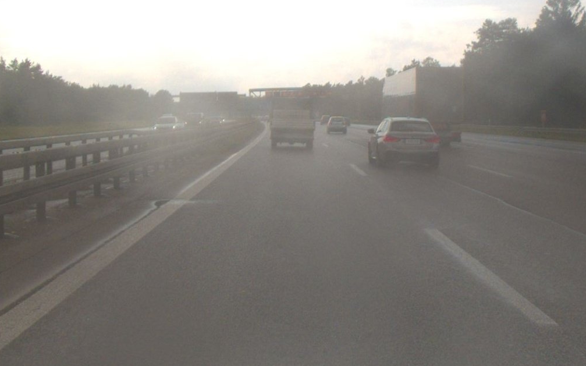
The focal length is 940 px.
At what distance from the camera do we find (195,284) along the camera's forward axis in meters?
8.58

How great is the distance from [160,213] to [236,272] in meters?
5.66

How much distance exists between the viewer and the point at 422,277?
9.08 meters

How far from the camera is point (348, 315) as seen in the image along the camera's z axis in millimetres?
7332

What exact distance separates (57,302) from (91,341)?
4.59ft

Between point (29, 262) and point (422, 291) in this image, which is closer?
point (422, 291)

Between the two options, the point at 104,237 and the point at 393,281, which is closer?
the point at 393,281

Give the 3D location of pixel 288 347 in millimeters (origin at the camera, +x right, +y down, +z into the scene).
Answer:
(-31, 1032, 6304)

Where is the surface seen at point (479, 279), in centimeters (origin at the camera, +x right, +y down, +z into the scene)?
(171, 84, 866)

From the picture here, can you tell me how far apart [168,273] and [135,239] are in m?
2.65

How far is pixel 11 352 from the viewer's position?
6.33 meters

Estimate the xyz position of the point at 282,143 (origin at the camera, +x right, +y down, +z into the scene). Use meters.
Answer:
(-0.46, -1.69, 42.21)

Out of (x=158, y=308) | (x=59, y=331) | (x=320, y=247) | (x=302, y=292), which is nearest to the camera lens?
(x=59, y=331)

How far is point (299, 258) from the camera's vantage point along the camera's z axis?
403 inches

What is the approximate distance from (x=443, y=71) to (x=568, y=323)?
4163 centimetres

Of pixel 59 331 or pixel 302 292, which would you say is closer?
pixel 59 331

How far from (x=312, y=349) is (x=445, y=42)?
4278 cm

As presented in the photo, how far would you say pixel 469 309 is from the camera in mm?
7848

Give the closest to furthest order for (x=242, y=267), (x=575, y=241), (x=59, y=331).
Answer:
(x=59, y=331)
(x=242, y=267)
(x=575, y=241)

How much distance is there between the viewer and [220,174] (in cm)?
2455

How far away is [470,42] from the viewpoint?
47590 millimetres

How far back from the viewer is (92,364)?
19.7 ft

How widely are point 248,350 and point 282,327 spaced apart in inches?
16.3
